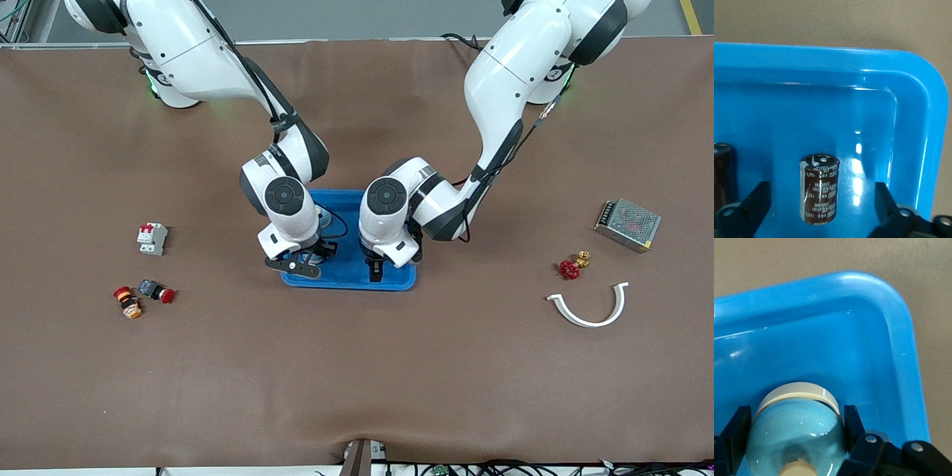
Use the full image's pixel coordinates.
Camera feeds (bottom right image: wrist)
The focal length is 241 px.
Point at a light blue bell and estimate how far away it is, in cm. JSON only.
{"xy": [796, 429], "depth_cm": 12.5}
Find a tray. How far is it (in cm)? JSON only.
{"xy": [768, 296], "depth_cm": 12.7}
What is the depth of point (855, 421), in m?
0.132
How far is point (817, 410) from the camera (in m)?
0.133
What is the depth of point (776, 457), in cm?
12.2
